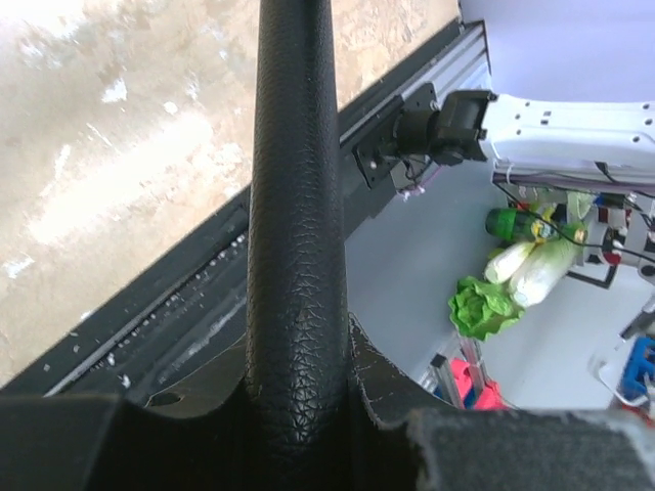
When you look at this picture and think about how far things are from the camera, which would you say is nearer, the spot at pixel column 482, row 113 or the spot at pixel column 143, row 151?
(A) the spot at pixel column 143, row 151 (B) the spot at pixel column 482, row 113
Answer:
A
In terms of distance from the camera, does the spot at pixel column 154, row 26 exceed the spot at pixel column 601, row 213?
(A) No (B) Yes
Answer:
A
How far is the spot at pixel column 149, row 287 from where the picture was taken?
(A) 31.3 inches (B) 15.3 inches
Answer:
B
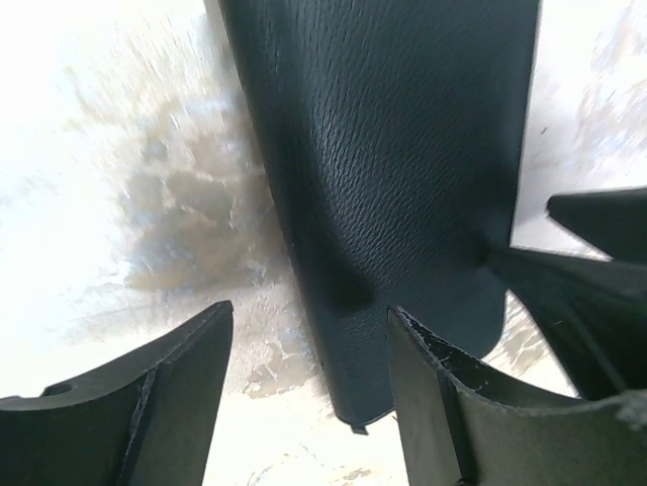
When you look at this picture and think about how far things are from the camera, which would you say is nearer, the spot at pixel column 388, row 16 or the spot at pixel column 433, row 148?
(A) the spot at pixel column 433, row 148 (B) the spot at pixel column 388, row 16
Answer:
B
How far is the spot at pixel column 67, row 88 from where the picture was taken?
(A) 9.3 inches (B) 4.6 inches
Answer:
B
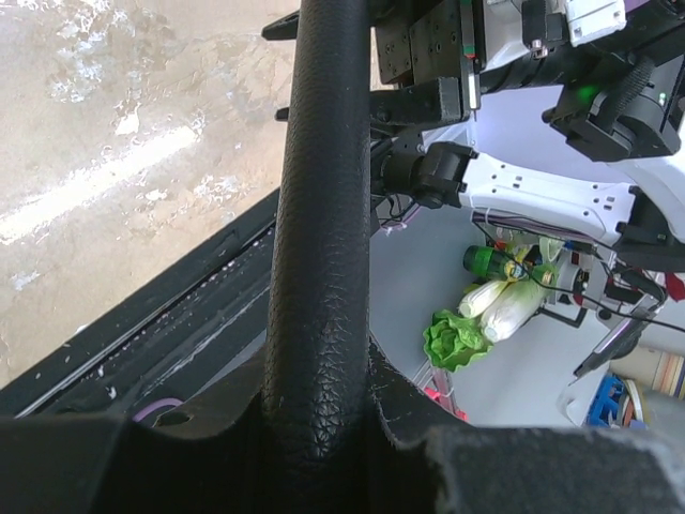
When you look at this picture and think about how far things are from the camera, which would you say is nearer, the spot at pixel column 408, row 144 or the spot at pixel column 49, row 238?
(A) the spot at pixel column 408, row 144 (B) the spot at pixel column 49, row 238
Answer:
B
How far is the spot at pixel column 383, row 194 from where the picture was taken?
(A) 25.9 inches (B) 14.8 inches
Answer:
A
